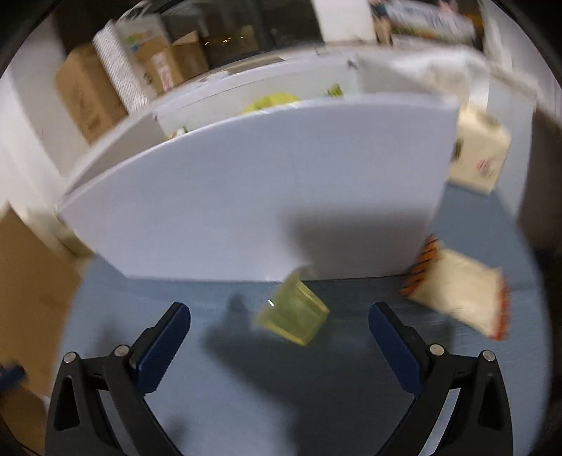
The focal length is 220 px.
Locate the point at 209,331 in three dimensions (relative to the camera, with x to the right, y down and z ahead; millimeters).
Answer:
(-52, 68, 151)

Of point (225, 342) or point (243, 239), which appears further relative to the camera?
point (225, 342)

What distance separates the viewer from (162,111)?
0.23m

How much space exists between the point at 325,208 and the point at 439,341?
0.12m

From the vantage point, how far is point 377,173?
6.9 cm

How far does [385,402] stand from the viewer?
9.1 cm

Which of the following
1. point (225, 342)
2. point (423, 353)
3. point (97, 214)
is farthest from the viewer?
point (225, 342)

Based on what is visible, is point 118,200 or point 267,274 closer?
point 118,200

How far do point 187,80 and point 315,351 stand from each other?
0.80 meters

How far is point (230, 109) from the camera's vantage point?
0.23m

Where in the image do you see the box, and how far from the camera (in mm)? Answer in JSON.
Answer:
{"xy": [263, 196], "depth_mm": 85}

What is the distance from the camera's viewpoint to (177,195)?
88 millimetres

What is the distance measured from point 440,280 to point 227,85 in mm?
288

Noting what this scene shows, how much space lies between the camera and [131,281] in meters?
0.21

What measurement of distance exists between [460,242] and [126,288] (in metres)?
0.34

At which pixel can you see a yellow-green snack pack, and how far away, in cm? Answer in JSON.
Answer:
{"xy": [293, 314], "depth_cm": 11.2}

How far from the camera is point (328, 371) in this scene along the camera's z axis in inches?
4.50

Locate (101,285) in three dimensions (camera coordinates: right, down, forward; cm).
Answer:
(-24.0, 5.8, 22.0)

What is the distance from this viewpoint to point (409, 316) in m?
0.12

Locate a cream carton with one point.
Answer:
(481, 151)
